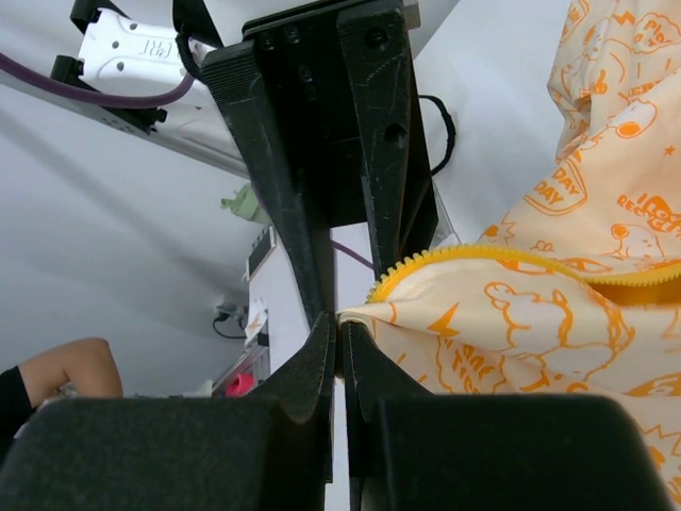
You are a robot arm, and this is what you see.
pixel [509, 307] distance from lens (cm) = 14
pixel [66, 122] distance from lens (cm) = 84
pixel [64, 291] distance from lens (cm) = 123
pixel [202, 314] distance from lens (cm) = 143
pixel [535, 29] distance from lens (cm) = 51
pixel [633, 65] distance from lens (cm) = 29
